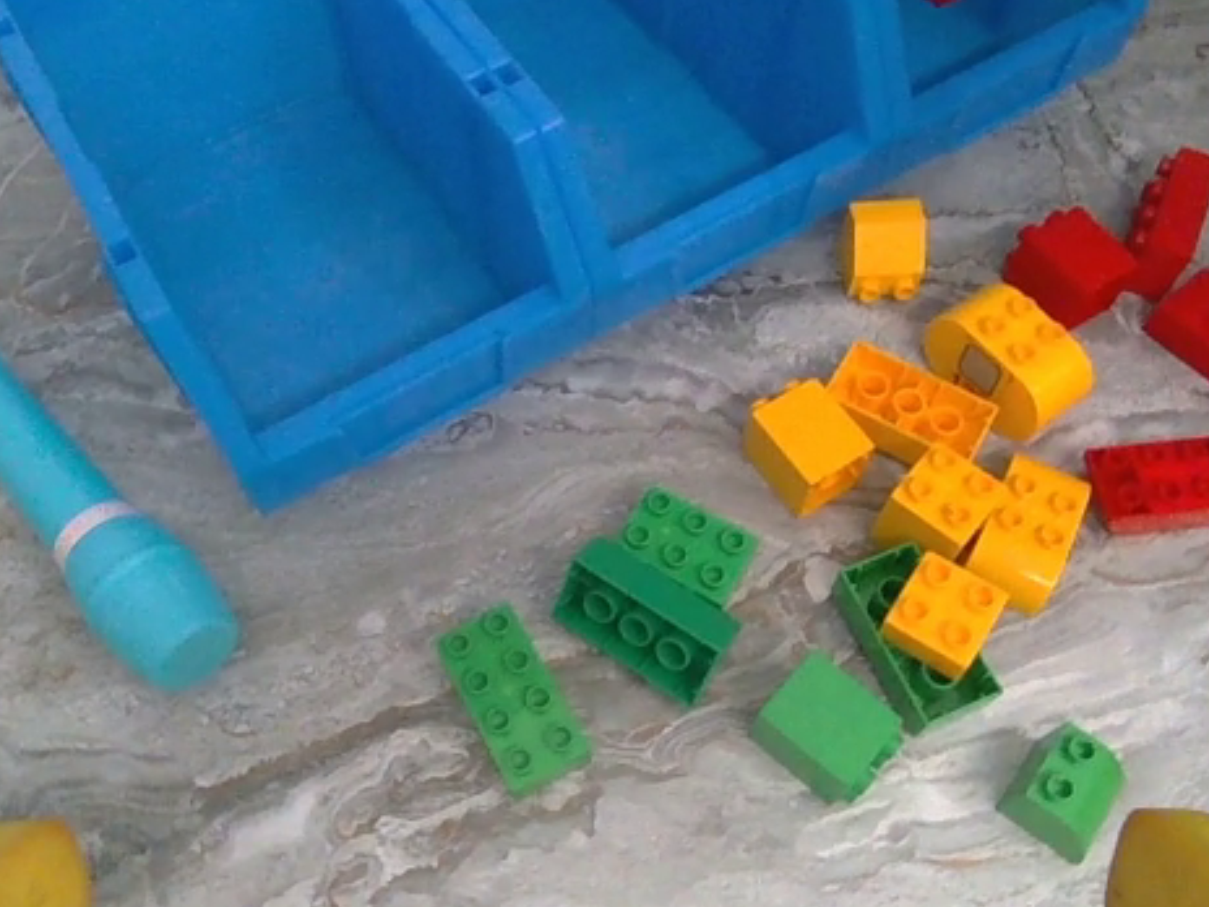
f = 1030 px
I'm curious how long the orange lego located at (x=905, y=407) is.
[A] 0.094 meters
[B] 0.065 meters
[B]
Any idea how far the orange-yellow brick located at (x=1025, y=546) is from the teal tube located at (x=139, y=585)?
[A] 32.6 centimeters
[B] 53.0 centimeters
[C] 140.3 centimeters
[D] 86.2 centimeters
[A]
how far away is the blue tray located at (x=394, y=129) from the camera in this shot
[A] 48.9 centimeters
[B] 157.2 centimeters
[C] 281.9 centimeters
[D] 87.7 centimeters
[A]
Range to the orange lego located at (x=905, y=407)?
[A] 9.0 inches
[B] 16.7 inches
[B]
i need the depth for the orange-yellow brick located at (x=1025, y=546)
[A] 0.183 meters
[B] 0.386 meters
[B]
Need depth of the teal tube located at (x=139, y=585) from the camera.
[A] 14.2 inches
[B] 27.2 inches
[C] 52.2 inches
[A]
